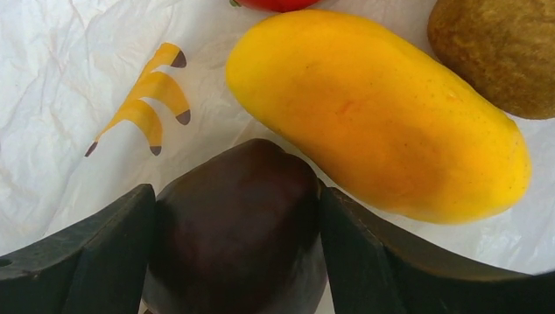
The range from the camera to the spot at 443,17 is 149 millimetres.
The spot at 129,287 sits 110 millimetres from the camera.
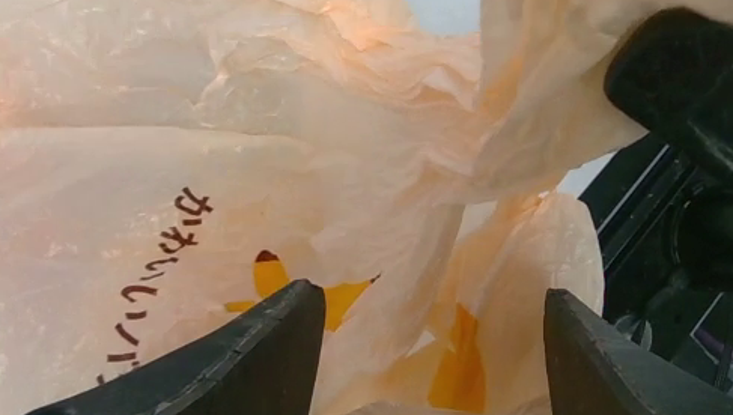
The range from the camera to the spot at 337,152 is 194 millimetres.
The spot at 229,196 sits 204 millimetres from the camera.
